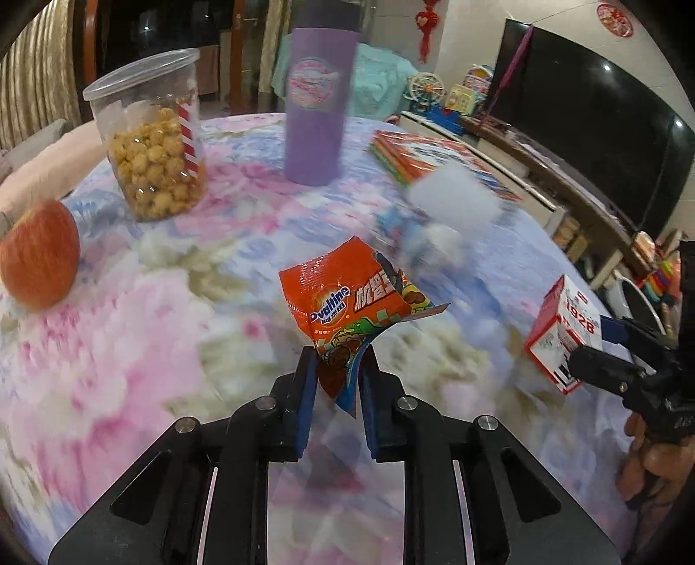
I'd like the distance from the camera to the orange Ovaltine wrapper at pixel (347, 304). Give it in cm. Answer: 11.2 cm.
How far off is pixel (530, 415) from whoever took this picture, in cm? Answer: 12.4 cm.
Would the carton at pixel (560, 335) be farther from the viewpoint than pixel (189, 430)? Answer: Yes.
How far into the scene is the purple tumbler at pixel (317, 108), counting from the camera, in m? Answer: 0.201 m.
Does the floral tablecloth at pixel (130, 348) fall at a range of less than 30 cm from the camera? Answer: Yes.
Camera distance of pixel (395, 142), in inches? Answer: 12.3 in.
